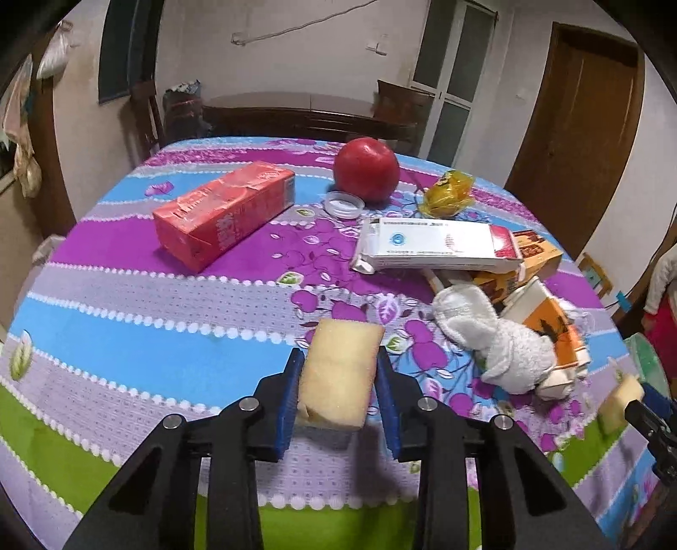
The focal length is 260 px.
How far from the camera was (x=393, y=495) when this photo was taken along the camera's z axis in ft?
0.31

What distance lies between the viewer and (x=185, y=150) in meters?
0.35

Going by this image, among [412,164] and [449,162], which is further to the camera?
[449,162]

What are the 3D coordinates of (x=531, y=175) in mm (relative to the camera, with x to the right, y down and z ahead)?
(1481, -863, 1441)

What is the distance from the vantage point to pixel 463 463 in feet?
0.16

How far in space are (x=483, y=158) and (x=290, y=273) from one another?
2356 mm

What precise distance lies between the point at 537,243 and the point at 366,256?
0.18 metres

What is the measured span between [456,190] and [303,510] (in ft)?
1.11

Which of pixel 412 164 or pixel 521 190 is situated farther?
pixel 521 190

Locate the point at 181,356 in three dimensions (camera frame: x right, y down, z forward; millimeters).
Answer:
(-90, 39, 126)

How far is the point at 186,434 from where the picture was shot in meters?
0.06

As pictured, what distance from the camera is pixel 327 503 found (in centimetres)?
8.9

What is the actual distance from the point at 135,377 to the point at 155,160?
38.4cm

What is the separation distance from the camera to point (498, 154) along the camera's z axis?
1.61 m

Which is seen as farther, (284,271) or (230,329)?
(284,271)

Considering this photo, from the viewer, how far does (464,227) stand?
19.3cm

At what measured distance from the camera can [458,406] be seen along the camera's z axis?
0.13m
